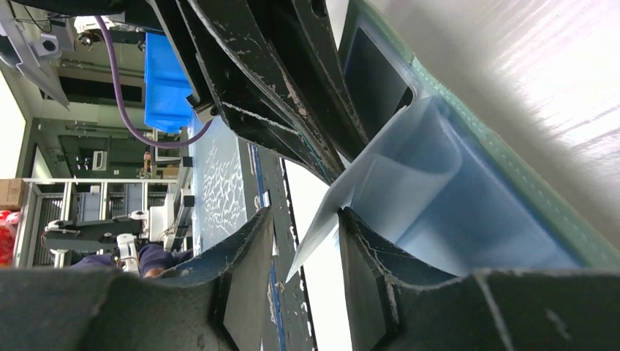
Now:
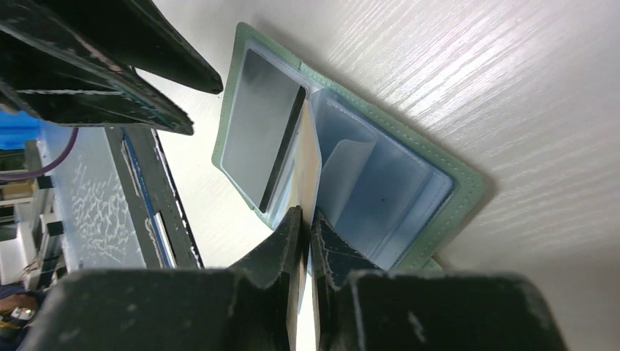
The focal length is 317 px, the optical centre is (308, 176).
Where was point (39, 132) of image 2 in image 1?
[190, 121]
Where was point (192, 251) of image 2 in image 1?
[291, 231]
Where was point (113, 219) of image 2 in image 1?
[230, 196]
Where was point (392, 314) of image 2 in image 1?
on the gripper
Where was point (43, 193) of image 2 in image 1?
[185, 171]
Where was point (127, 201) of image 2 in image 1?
[243, 179]
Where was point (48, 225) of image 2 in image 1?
[184, 197]
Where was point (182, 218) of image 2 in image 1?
[286, 197]
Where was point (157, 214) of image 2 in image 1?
[266, 192]
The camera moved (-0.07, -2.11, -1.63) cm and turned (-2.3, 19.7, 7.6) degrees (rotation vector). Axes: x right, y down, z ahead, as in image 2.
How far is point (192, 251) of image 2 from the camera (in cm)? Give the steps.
Match in image 1: (291, 231)
Lens distortion: small
Corrected for the turn = (291, 231) rotated by (2.3, -19.7, -7.6) degrees = (183, 231)
Disparity in y = 231 - 251 = -20 px
Pixels from centre = 231 - 176 = 55 px
Depth = (focal length · move down - pixels from centre · move ahead) / disparity = (317 · (-2.11) - 55 · (-1.63)) / (-20) = (-668.87 - (-89.65)) / (-20) = -579.22 / (-20) = 29.0 cm
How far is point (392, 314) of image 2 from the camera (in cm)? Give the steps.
Match in image 1: it moves with the camera, so can't triangulate
Estimated depth ≈ 3.1 cm
